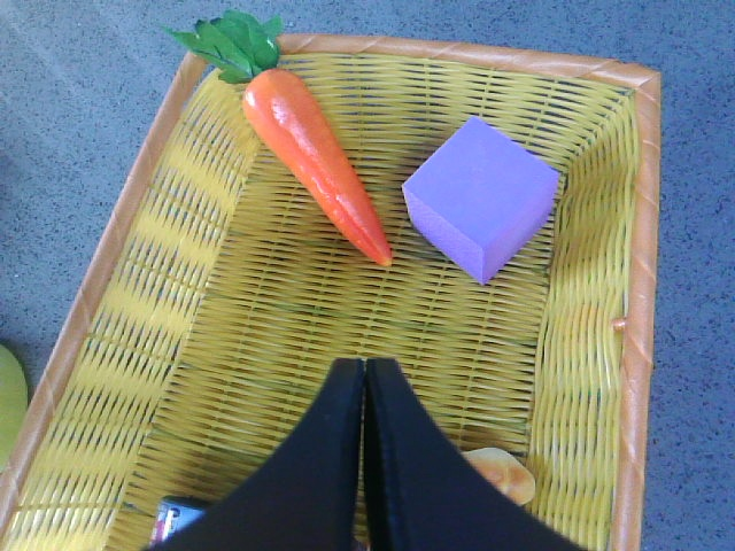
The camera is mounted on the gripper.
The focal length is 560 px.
To place the purple cube seen at column 480, row 195 at the toy carrot, the robot would have to move it horizontally to the left in the image.
Looking at the image, the toy carrot is positioned relative to the purple cube seen at column 480, row 195 in this vertical direction: up.
